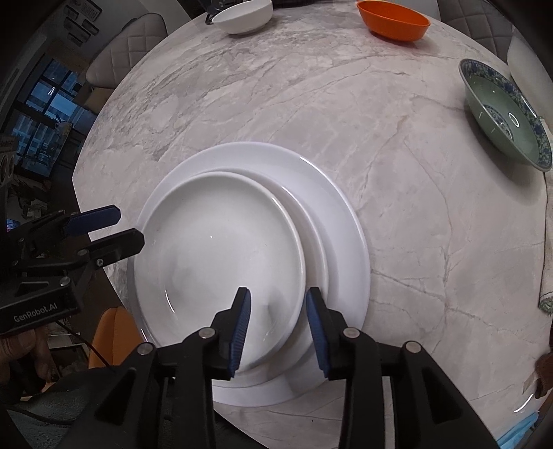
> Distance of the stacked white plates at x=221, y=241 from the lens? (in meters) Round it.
0.16 m
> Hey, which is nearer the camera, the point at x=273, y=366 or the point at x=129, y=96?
the point at x=273, y=366
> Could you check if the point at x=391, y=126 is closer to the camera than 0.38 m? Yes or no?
yes
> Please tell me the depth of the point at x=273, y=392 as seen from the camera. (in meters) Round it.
0.12 m
